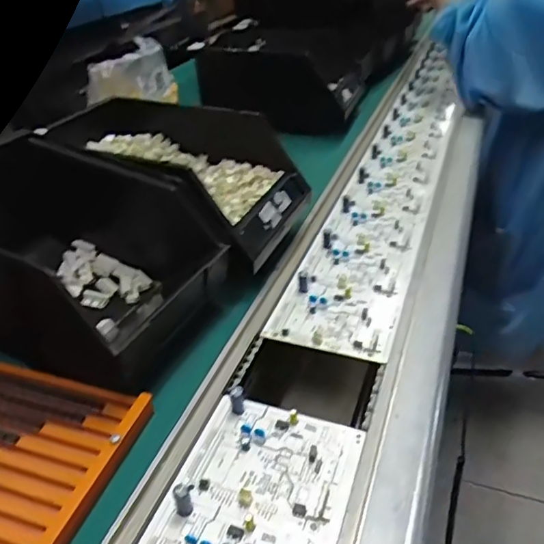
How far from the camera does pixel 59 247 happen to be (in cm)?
55.5

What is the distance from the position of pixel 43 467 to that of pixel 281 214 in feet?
1.014

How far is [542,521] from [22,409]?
113.3 cm

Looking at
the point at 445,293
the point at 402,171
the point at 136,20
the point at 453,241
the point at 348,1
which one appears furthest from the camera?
the point at 136,20

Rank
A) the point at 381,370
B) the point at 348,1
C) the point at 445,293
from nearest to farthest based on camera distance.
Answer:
the point at 381,370
the point at 445,293
the point at 348,1

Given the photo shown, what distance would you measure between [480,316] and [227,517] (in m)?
0.983

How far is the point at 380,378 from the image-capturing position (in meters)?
0.424

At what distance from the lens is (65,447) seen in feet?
1.166

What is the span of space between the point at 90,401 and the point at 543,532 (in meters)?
1.094

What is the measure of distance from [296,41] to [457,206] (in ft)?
1.986

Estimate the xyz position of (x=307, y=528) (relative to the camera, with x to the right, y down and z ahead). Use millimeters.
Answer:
(22, 157, 324)

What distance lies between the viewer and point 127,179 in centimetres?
46.8

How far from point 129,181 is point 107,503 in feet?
0.857

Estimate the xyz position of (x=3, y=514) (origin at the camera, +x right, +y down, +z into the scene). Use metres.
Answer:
(-0.161, 0.146, 0.318)

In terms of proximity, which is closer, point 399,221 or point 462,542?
point 399,221

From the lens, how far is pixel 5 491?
13.03 inches

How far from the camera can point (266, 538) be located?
0.320 meters

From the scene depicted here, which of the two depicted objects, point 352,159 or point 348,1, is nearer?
point 352,159

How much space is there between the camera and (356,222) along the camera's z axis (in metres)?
0.628

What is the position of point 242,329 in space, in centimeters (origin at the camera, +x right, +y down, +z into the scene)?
(-2.6, 5.0, 46.0)

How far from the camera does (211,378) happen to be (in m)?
0.425

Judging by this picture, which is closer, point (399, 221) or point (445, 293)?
point (445, 293)

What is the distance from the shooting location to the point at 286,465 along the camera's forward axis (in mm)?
361
